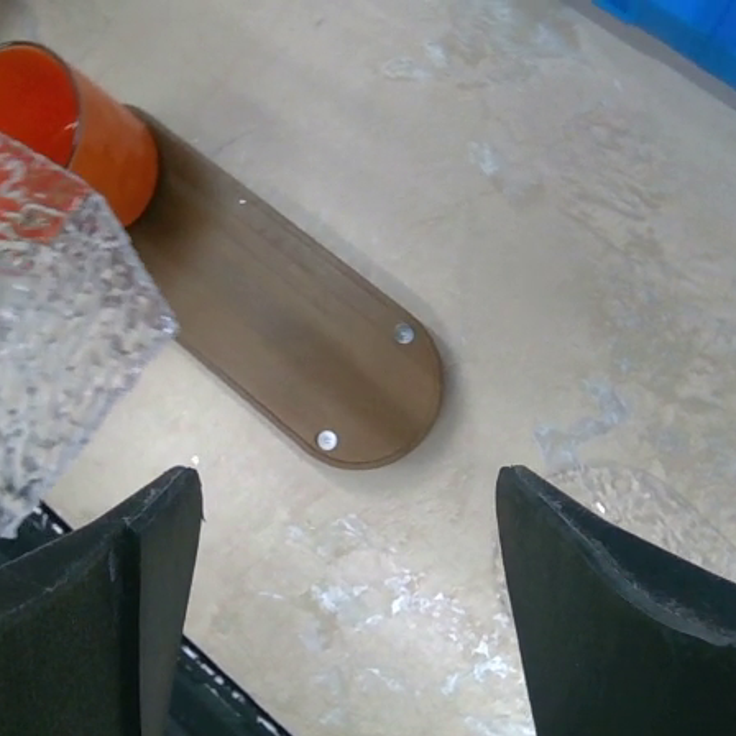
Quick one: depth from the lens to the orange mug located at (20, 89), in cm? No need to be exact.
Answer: roughly 40 centimeters
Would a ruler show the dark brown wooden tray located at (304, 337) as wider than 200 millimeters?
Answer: no
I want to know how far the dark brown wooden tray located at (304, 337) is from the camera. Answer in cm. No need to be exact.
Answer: roughly 42 centimeters
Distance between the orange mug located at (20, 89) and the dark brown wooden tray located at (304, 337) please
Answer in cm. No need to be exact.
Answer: roughly 21 centimeters
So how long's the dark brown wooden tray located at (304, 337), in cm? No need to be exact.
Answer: roughly 22 centimeters
